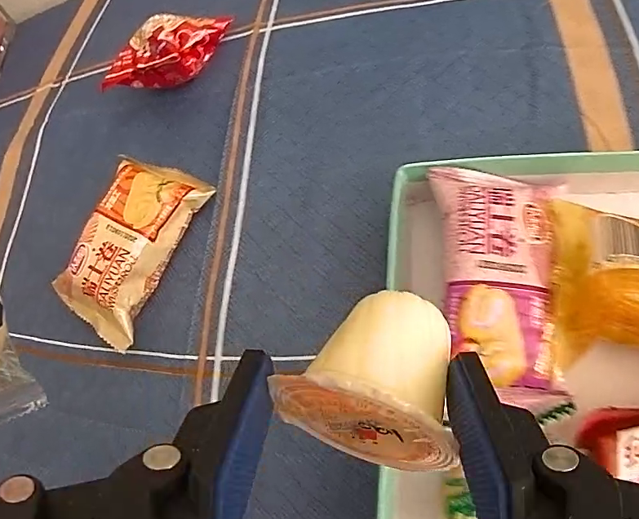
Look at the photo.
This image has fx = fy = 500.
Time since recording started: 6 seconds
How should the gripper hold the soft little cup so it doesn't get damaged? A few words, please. Gently, without squeezing hard.
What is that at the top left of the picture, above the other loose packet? It is a shiny red wrapped snack or sweet.
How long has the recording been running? The recording has been running for 6 seconds.
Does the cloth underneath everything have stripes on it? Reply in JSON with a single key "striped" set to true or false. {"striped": true}
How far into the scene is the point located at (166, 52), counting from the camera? 28.6 cm.
